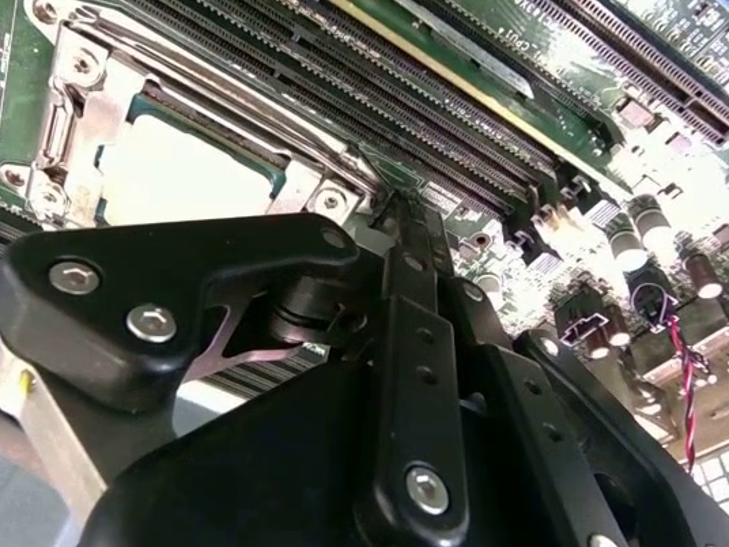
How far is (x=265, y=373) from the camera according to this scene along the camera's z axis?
212 millimetres

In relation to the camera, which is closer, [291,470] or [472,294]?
[291,470]

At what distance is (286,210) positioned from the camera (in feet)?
0.494

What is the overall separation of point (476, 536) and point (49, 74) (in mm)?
144

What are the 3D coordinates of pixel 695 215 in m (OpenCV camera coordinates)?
(0.091, -0.016, 0.146)

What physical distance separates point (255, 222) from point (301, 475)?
2.27 inches

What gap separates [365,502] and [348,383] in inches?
0.97

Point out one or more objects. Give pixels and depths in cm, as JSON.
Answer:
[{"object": "cpu", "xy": [184, 169], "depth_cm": 14.3}]

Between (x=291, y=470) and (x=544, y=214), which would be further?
(x=544, y=214)

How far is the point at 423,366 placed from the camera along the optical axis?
0.282 feet

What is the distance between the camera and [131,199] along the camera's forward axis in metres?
0.153

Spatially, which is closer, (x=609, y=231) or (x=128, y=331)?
(x=128, y=331)

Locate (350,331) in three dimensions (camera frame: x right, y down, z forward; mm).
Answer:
(-3, 12, 113)

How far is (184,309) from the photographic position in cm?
8.0

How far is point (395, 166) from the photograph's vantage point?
0.472 feet

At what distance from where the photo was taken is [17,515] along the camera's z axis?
0.165 m

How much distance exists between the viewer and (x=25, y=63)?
13.5cm

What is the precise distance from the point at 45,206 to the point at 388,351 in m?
0.127
